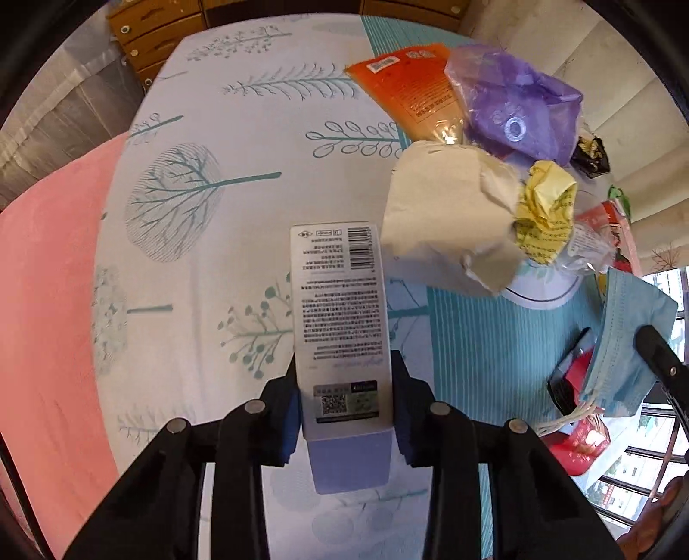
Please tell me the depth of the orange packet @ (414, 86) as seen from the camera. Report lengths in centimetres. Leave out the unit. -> 16.8
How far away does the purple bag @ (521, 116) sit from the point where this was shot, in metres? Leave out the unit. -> 0.140
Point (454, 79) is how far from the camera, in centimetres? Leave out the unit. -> 14.0
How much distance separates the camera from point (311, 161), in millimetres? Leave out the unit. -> 165
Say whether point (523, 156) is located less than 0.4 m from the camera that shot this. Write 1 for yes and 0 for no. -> 1
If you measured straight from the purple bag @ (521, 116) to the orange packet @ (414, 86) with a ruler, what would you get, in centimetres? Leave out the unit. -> 9.3
